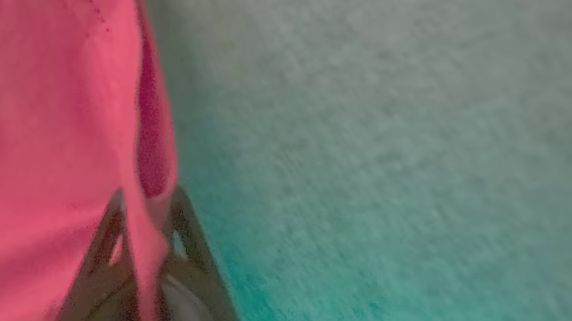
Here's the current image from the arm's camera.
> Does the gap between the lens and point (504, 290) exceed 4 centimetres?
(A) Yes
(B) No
(A) Yes
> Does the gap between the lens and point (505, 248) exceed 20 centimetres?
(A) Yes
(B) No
(B) No
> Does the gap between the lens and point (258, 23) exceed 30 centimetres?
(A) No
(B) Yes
(A) No
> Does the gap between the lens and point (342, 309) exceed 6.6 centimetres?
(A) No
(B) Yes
(B) Yes
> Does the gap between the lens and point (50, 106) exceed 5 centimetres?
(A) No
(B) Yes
(B) Yes
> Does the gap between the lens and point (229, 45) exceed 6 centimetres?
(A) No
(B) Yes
(B) Yes
